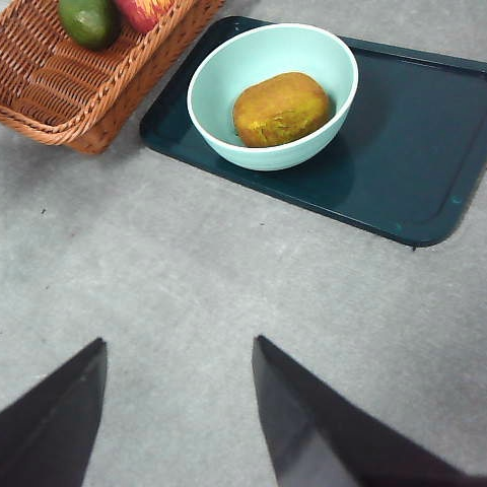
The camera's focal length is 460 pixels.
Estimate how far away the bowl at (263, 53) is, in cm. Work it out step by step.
Physical size: about 11.9 cm
Opposite edges: (216, 151), (333, 34)
Apparent size = sqrt((333 - 216)^2 + (151 - 34)^2) = 165 px
Depth = focal length * physical size / apparent size = 460 * 11.9 / 165 = 33.2 cm
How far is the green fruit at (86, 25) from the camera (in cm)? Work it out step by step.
Physical size: about 5.4 cm
Opposite edges: (63, 25), (120, 25)
Apparent size = 120 - 63 = 57 px
Depth = focal length * physical size / apparent size = 460 * 5.4 / 57 = 43.6 cm
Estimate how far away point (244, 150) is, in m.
0.309
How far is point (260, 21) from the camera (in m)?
0.435
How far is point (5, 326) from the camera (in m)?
0.368
